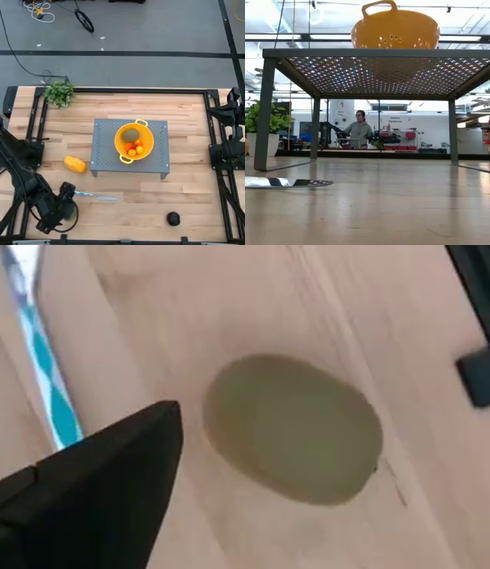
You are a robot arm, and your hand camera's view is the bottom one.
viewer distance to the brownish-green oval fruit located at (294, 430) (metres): 0.180
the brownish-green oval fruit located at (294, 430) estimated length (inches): 2.8
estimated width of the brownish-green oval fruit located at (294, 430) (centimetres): 4.6
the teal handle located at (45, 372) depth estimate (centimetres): 21.0
